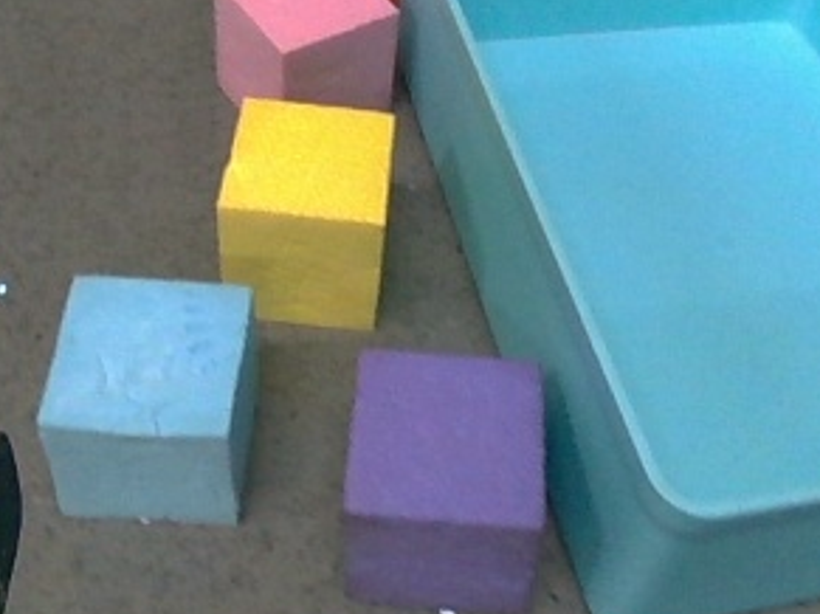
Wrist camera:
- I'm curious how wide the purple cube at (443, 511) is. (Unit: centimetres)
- 6 centimetres
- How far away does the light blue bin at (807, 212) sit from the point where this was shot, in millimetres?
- 495 millimetres
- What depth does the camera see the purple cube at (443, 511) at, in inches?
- 12 inches
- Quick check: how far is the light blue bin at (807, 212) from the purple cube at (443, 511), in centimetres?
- 26 centimetres
